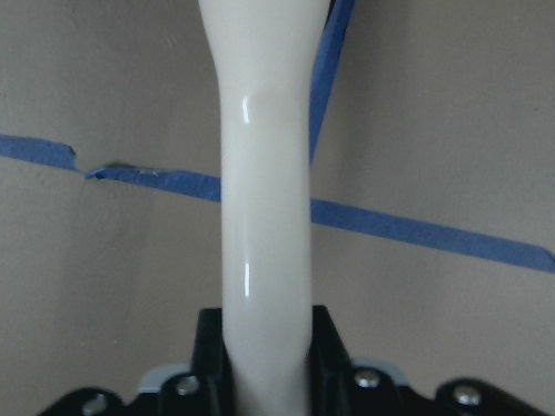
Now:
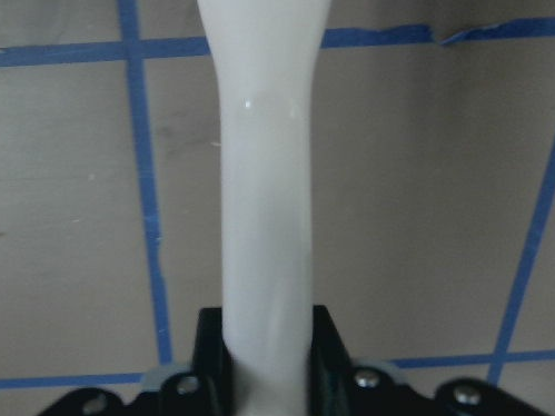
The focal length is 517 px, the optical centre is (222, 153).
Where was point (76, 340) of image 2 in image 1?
out of view
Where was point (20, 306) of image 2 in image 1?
out of view
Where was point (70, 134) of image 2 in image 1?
out of view
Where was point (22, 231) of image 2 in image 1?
out of view
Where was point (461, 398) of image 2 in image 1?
on the gripper
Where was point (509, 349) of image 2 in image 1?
out of view
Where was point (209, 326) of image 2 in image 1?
on the gripper
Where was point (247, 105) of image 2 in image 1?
moved
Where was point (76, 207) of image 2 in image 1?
out of view
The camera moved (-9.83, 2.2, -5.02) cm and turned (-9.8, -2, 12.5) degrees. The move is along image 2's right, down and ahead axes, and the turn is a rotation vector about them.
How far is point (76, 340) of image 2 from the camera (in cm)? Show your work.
Match in image 1: out of view, so can't triangulate
Depth ≈ 37.3 cm
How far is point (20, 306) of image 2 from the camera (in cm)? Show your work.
Match in image 1: out of view, so can't triangulate
Depth ≈ 35.9 cm
